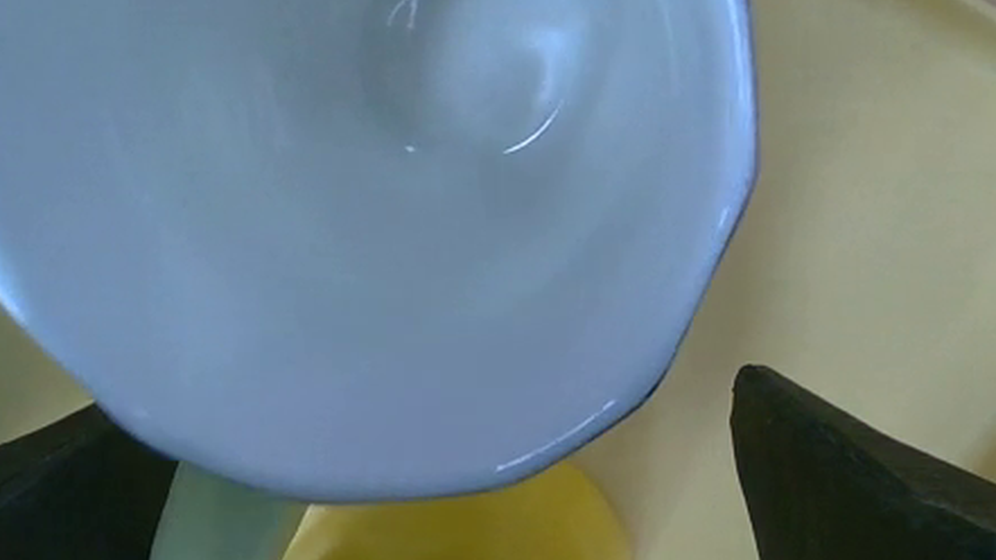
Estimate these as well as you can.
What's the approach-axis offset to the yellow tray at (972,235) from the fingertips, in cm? 4.8
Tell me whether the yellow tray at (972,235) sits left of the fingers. no
